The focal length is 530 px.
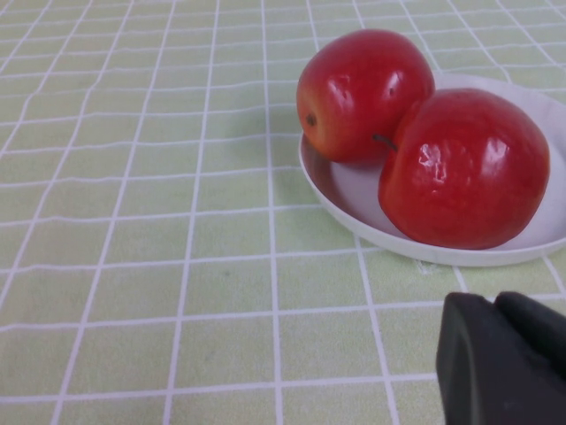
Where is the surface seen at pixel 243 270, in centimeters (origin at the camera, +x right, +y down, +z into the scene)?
(-2.0, 2.8, 29.0)

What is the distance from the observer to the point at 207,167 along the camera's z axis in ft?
1.186

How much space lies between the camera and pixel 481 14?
52.4cm

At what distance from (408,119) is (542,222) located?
0.334 ft

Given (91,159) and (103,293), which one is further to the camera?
(91,159)

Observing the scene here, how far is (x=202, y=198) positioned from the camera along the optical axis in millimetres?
337

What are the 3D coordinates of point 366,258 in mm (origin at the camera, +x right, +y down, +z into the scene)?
(47, 21, 291)

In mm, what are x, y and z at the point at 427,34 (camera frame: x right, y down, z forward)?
(136, -170, 496)

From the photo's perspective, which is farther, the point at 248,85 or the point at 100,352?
the point at 248,85

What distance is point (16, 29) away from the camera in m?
0.563

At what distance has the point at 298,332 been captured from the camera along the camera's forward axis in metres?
0.258

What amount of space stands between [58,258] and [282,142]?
166 millimetres

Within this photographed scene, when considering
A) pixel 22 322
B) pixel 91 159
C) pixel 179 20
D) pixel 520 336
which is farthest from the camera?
pixel 179 20

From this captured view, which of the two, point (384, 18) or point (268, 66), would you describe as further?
point (384, 18)

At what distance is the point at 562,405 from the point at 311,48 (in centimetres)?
45.6

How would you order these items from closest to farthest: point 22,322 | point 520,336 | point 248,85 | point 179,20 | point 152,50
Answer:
point 520,336 < point 22,322 < point 248,85 < point 152,50 < point 179,20

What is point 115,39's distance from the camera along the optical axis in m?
0.527

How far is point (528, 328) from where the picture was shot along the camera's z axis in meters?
0.093

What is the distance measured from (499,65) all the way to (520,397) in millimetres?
430

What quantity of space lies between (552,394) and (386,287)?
0.205 metres

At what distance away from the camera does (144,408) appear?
23.3 cm

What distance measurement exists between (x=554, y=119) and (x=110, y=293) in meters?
0.300

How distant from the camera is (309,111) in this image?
31.9 centimetres
